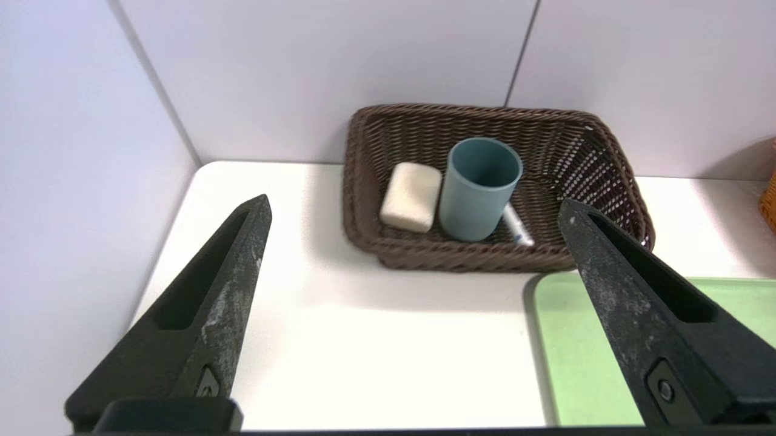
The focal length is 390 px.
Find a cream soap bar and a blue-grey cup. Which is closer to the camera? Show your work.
Cream soap bar: pixel (411, 195), depth ≈ 46.2 cm
Blue-grey cup: pixel (479, 188), depth ≈ 39.3 cm
Depths: 39.3 < 46.2
Answer: blue-grey cup
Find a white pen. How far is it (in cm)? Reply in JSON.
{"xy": [516, 224], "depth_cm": 48.5}
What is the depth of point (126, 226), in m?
0.392
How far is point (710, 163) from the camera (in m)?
0.523
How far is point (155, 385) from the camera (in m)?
0.063
